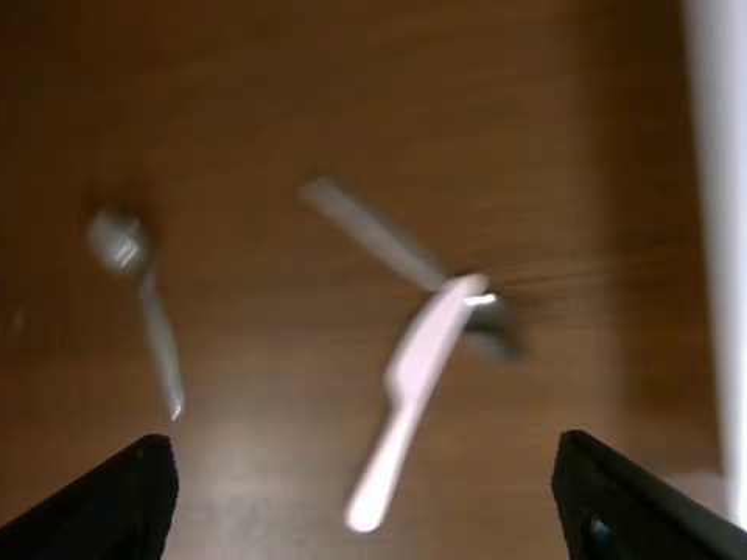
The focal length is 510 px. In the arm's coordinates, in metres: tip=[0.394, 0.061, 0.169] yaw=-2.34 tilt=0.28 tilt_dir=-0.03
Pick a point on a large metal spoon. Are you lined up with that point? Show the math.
Large metal spoon: pixel (386, 240)
Where the gripper would land: (432, 263)
Error right in the picture ≈ -0.025 m
Error up in the picture ≈ 0.011 m
Picture right, in the arm's axes = (cos(yaw), sin(yaw)) = (cos(-2.34), sin(-2.34)) = (-0.696, -0.718)
Picture up, in the arm's axes = (-sin(yaw), cos(yaw)) = (0.718, -0.696)
Move = error right · picture right + error up · picture up = -0.025 · (-0.696, -0.718) + 0.011 · (0.718, -0.696) = (0.025, 0.010) m
Goal = tip + move = (0.394, 0.061) + (0.025, 0.010) = (0.419, 0.071) m
Distance to move = √(0.025² + 0.010²) = 0.027 m
Lined up (within 0.02 m)? 0.027 ≥ 0.02, so no
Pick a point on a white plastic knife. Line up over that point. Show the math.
White plastic knife: pixel (424, 349)
Where the gripper would land: (432, 263)
Error right in the picture ≈ -0.003 m
Error up in the picture ≈ -0.049 m
Picture right, in the arm's axes = (cos(yaw), sin(yaw)) = (cos(-2.34), sin(-2.34)) = (-0.696, -0.718)
Picture up, in the arm's axes = (-sin(yaw), cos(yaw)) = (0.718, -0.696)
Move = error right · picture right + error up · picture up = -0.003 · (-0.696, -0.718) + (-0.049) · (0.718, -0.696) = (-0.033, 0.036) m
Goal = tip + move = (0.394, 0.061) + (-0.033, 0.036) = (0.361, 0.097) m
Distance to move = √((-0.033)² + 0.036²) = 0.049 m
Lined up already (within 0.02 m)? 0.049 ≥ 0.02, so no
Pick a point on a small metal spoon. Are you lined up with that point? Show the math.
Small metal spoon: pixel (115, 232)
Where the gripper would land: (432, 263)
Error right in the picture ≈ -0.176 m
Error up in the picture ≈ 0.011 m
Picture right, in the arm's axes = (cos(yaw), sin(yaw)) = (cos(-2.34), sin(-2.34)) = (-0.696, -0.718)
Picture up, in the arm's axes = (-sin(yaw), cos(yaw)) = (0.718, -0.696)
Move = error right · picture right + error up · picture up = -0.176 · (-0.696, -0.718) + 0.011 · (0.718, -0.696) = (0.130, 0.119) m
Goal = tip + move = (0.394, 0.061) + (0.130, 0.119) = (0.524, 0.180) m
Distance to move = √(0.130² + 0.119²) = 0.176 m
Lined up (within 0.02 m)? 0.176 ≥ 0.02, so no
